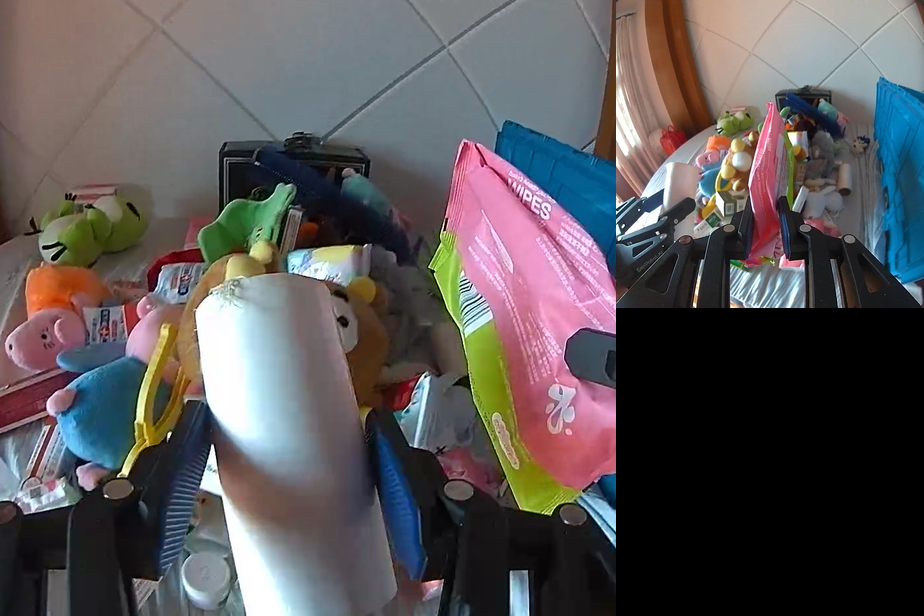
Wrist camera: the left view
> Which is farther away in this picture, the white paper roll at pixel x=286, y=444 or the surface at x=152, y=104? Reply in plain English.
Probably the surface at x=152, y=104.
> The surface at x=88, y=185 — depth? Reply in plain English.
It's 788 mm away.
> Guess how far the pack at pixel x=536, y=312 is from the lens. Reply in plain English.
The pack at pixel x=536, y=312 sits about 149 mm away.
